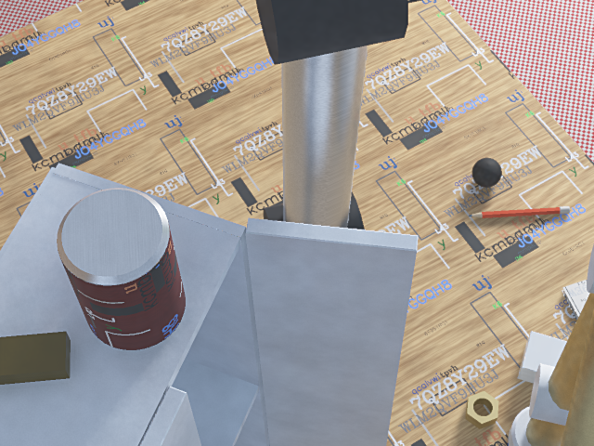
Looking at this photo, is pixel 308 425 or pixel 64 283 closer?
pixel 64 283

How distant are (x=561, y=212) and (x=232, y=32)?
590mm

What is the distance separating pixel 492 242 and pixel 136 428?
34.05 inches

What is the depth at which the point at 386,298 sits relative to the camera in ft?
2.941

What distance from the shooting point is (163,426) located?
754 mm

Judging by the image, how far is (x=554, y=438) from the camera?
50.40 inches

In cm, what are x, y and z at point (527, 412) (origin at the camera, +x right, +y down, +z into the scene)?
(28.8, 23.6, 135.2)

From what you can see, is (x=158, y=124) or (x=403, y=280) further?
(x=158, y=124)

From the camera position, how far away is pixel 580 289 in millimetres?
1467

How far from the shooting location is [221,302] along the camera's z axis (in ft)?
3.111

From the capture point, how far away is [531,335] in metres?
1.403

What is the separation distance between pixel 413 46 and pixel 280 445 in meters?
0.731

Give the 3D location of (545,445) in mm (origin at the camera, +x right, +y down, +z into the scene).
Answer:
(299, 268, 1304)

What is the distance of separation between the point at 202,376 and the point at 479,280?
20.93 inches

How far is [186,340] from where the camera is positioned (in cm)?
78.7

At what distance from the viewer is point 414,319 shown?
4.787ft

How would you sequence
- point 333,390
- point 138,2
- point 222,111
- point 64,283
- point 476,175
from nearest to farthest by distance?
point 64,283, point 333,390, point 476,175, point 222,111, point 138,2
